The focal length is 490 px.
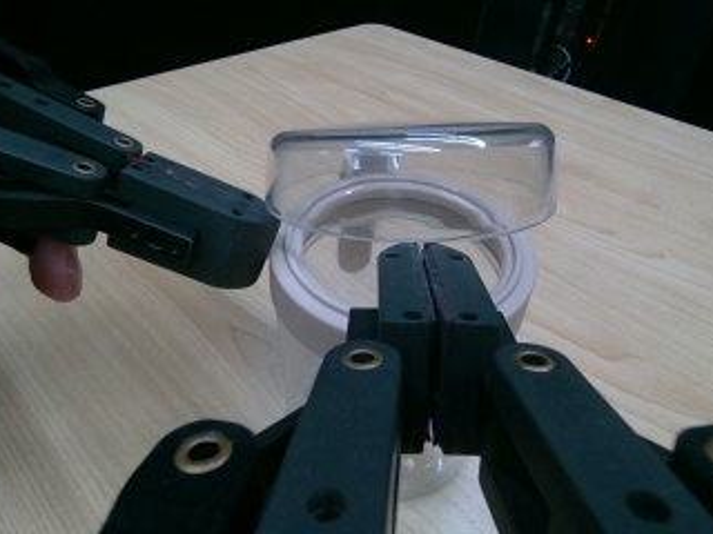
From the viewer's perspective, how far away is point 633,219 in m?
0.321

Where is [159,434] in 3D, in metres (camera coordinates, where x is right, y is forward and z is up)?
(-0.078, 0.194, -0.066)

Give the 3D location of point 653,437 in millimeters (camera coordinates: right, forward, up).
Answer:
(126, 197, -72)

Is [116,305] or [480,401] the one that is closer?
[480,401]

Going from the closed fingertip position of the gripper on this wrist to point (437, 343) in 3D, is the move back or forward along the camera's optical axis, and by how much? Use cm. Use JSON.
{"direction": "back", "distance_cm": 2.9}

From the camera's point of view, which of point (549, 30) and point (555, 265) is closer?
point (555, 265)

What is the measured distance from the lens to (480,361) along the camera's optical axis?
78mm

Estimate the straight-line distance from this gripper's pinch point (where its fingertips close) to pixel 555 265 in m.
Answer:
0.198

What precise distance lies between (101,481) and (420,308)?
0.519 feet

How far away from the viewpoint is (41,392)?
206 mm

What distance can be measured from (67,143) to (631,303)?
267 millimetres

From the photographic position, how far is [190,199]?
0.119 metres

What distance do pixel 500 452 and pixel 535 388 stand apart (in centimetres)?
1.3

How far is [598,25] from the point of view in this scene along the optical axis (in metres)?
1.577

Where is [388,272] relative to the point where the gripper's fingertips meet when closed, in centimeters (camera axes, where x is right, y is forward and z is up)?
(-0.8, -1.6, 0.8)

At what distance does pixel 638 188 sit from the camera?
1.152 feet

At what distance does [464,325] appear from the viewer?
0.255 feet

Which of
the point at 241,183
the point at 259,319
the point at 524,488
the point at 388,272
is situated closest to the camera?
the point at 524,488

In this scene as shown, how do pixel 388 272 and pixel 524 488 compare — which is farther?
pixel 388 272

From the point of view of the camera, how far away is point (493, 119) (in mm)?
432

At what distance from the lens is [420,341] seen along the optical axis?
0.080 m

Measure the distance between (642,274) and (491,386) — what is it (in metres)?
0.255

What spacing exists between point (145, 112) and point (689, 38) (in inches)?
60.22

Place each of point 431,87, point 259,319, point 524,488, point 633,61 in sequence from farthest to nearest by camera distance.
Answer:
point 633,61 → point 431,87 → point 259,319 → point 524,488

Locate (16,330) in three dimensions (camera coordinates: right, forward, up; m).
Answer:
(-0.158, 0.231, -0.030)

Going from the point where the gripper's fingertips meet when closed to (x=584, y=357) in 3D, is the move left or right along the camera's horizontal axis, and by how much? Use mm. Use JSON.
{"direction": "right", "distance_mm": 97}

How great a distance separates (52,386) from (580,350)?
240mm
